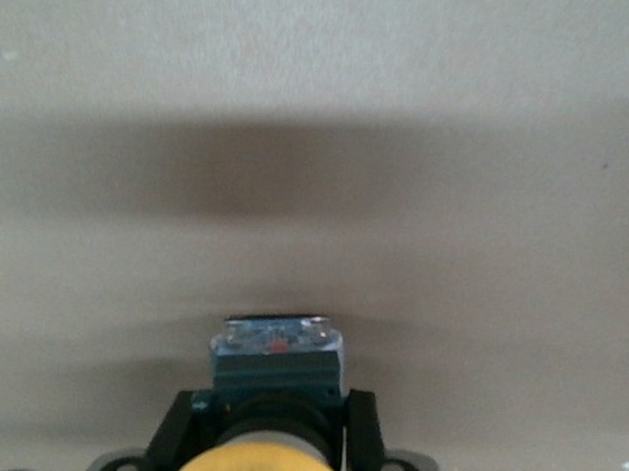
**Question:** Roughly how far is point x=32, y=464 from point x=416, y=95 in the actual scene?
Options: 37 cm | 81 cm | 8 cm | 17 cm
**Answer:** 17 cm

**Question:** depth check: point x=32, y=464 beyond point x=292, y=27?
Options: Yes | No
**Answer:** Yes

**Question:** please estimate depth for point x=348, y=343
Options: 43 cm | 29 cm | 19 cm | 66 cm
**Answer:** 19 cm

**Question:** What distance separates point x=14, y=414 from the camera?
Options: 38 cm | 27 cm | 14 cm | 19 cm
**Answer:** 19 cm

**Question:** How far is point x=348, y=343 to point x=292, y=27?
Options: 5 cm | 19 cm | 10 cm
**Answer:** 10 cm

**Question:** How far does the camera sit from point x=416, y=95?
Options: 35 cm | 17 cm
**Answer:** 17 cm

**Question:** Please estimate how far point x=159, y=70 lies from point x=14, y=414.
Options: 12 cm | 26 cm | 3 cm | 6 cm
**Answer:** 12 cm

